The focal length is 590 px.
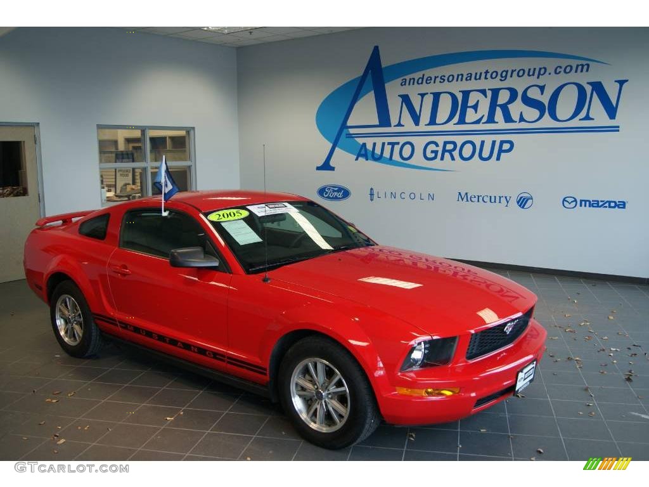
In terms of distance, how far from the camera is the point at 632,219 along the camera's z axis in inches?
303

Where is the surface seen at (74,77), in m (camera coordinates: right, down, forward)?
(-3.65, -2.43, 8.68)

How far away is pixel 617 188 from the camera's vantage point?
7.73 m

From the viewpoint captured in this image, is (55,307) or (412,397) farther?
(55,307)

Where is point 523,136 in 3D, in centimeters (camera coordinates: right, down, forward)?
(278, -150, 830)

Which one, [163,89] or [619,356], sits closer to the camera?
[619,356]

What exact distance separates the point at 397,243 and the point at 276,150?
2.89 meters

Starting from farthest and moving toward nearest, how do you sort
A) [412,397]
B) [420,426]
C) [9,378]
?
[9,378], [420,426], [412,397]

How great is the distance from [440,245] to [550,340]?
386cm

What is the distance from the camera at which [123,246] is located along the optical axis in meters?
4.57

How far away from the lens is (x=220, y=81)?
10812 millimetres

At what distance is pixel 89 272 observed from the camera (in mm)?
4703

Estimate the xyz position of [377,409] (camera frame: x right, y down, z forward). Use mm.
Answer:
(291, 911, 3266)

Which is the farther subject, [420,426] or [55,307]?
[55,307]

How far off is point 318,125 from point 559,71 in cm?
398

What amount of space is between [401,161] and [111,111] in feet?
15.1

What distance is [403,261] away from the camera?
423cm

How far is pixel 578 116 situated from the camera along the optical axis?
7852mm

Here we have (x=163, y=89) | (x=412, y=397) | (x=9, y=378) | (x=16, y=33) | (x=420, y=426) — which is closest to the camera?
(x=412, y=397)

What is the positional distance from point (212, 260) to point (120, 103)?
6421mm

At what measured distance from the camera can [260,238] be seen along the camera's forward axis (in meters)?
4.19

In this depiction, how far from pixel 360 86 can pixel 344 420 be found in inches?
285

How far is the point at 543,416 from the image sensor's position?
398 cm
